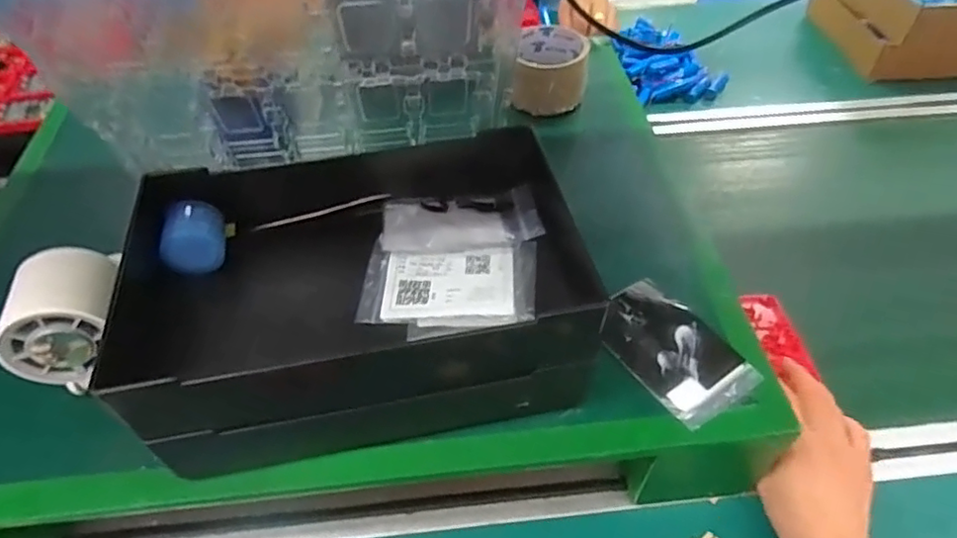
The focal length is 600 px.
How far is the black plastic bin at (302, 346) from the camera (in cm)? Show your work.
Edges: (92, 372), (606, 303)
Physical span ≈ 34.4 cm
Span in pixels = √((606 - 92)² + (372 - 303)²) = 519 px
Depth = focal length × physical span / span in pixels = 600 × 34.4 / 519 = 39.8 cm
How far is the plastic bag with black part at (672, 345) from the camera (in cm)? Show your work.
Edges: (611, 297), (731, 407)
Physical span ≈ 11.4 cm
Span in pixels = √((731 - 611)² + (407 - 297)²) = 163 px
Depth = focal length × physical span / span in pixels = 600 × 11.4 / 163 = 42.0 cm
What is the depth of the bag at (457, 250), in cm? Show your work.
Edges: (367, 264), (537, 264)
Physical span ≈ 10.9 cm
Span in pixels = 537 - 367 = 170 px
Depth = focal length × physical span / span in pixels = 600 × 10.9 / 170 = 38.5 cm
